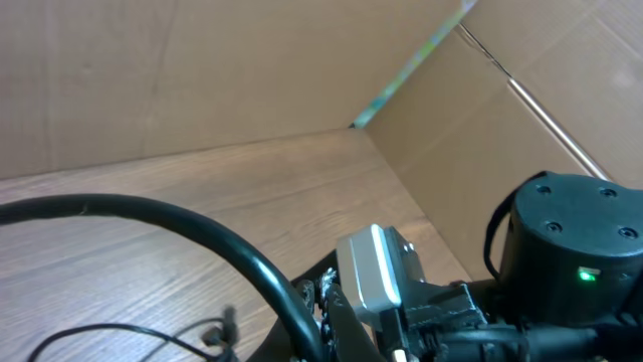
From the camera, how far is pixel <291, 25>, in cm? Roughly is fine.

about 59cm

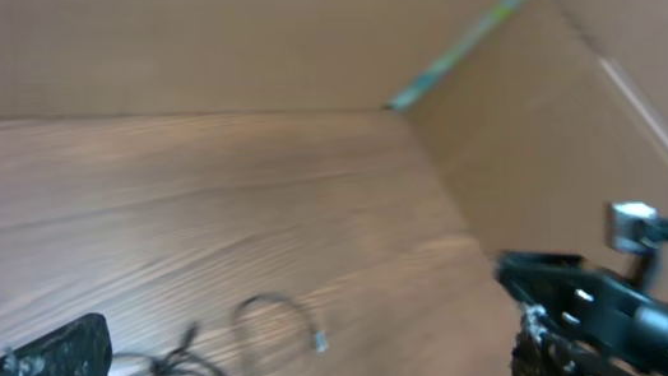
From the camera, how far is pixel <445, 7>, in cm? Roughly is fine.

about 84cm

